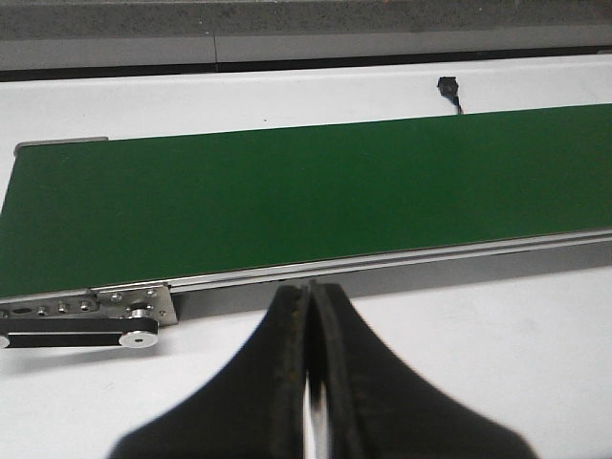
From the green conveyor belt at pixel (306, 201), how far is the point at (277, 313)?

29.7 centimetres

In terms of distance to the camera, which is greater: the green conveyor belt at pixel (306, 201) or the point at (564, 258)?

the point at (564, 258)

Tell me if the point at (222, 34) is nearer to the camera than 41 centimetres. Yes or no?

no

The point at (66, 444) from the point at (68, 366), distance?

5.7 centimetres

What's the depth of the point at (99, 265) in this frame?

34.6 centimetres

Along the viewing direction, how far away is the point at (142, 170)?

40.4 centimetres

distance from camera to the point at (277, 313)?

10.0 centimetres

